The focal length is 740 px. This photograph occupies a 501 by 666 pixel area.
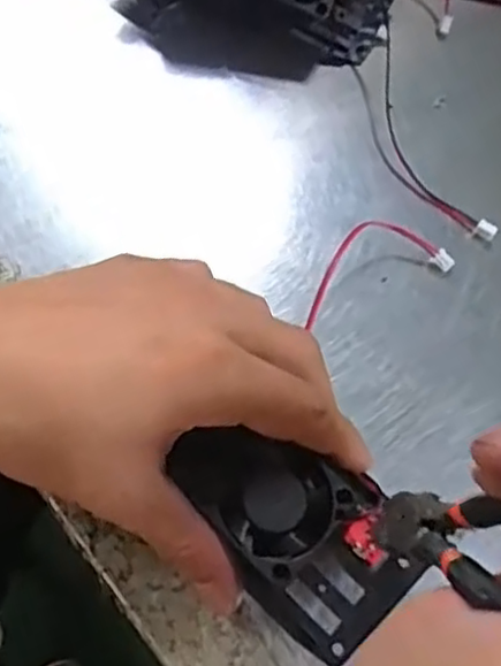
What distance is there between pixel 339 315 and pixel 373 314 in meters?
0.02

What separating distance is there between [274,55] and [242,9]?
0.03 meters

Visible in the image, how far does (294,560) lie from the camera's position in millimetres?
247

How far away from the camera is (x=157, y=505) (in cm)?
23.1

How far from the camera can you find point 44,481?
0.22 m

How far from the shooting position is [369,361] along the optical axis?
0.32 meters

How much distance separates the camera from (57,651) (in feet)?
2.87

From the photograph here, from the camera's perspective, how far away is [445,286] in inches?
13.19

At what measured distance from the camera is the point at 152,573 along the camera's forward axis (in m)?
0.28

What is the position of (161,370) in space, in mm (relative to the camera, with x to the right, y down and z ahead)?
(-26, 11, 213)

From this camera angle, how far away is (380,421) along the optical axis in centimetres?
31.0

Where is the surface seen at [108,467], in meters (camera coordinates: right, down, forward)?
(-0.042, 0.039, 0.220)

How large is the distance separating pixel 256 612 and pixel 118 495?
8.4 centimetres

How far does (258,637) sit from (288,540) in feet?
0.17

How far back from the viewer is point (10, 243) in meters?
0.31

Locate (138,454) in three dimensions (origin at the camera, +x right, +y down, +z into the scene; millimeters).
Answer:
(-34, 36, 222)
